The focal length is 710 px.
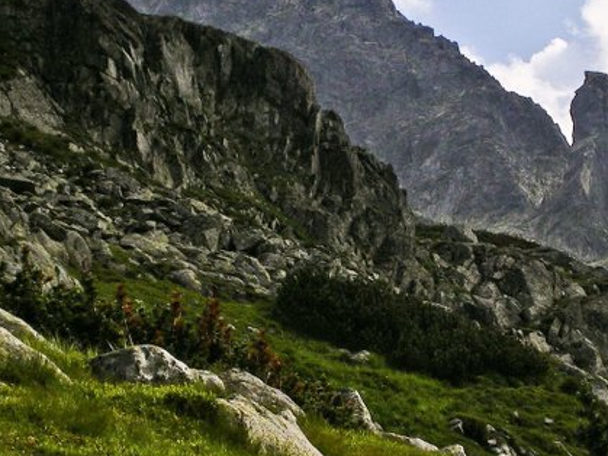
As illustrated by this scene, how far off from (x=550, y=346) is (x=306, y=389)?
5315 centimetres

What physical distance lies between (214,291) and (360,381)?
48.9 feet

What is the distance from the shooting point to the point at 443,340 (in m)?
45.4

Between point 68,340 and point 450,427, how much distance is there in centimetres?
1795

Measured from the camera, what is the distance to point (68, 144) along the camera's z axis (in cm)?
7321

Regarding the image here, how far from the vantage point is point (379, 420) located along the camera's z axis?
96.9ft

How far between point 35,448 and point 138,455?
3.94ft

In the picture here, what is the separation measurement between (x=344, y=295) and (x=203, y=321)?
2690 cm

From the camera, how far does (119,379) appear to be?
44.7 feet

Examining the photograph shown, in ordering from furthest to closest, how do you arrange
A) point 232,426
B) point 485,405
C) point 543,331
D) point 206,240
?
point 543,331 > point 206,240 > point 485,405 > point 232,426

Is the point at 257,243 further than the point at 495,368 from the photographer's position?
Yes

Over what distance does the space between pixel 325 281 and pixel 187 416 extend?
3853 cm

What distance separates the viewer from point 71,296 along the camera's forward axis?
67.1 ft

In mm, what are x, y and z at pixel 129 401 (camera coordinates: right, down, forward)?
(-2737, 2764, 11577)

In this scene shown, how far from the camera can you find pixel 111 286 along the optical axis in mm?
38184

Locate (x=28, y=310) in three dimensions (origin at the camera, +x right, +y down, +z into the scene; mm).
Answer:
(-7193, 2168, 19365)

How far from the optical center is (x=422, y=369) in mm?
42143

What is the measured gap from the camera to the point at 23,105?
80.9 m

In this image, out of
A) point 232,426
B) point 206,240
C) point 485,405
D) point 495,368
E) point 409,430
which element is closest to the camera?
point 232,426

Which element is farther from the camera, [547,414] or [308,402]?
[547,414]

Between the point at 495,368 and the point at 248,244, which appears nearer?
the point at 495,368

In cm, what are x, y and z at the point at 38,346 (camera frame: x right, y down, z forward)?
(-517, 233, 1444)

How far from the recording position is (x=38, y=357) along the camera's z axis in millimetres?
12273
